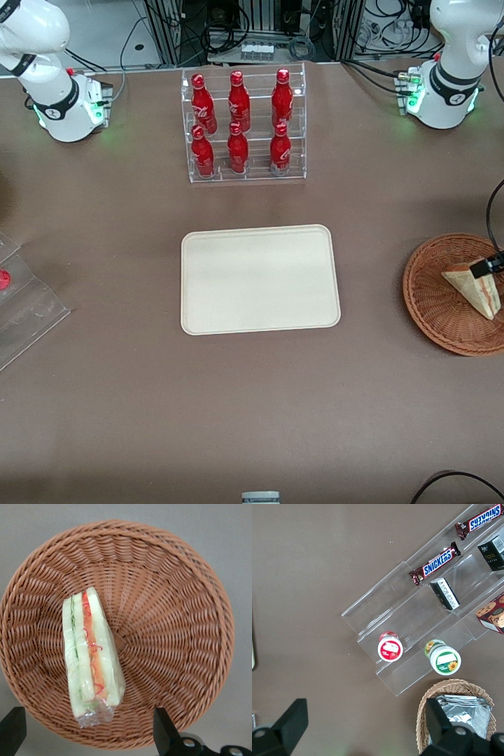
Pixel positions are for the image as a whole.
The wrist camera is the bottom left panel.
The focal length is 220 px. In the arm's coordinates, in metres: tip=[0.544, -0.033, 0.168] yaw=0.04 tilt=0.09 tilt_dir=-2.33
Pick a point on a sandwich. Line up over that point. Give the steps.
Sandwich: at (89, 655)
Spot straight below the gripper: (97, 683)
Error right in the picture ≈ -0.010 m
Error up in the picture ≈ 0.022 m
Picture right, in the arm's axes = (cos(yaw), sin(yaw)) = (cos(0.04), sin(0.04)) = (0.999, 0.040)
Picture up, in the arm's axes = (-sin(yaw), cos(yaw)) = (-0.040, 0.999)
Move = error right · picture right + error up · picture up = -0.010 · (0.999, 0.040) + 0.022 · (-0.040, 0.999) = (-0.011, 0.022) m
New position = tip + move = (0.544, -0.033) + (-0.011, 0.022) = (0.533, -0.011) m
Distance to move = √((-0.011)² + 0.022²) = 0.025 m
Lined up already (within 0.02 m)? 0.025 ≥ 0.02, so no
